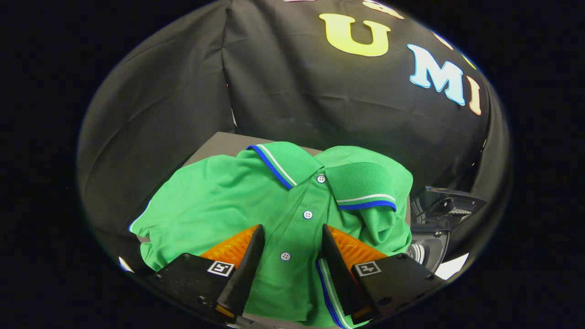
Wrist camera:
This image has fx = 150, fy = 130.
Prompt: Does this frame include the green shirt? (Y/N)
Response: Y

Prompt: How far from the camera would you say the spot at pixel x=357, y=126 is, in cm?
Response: approximately 66.0 centimetres

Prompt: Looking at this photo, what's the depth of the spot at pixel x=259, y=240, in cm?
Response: approximately 10.5 centimetres

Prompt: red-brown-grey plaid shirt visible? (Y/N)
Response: N

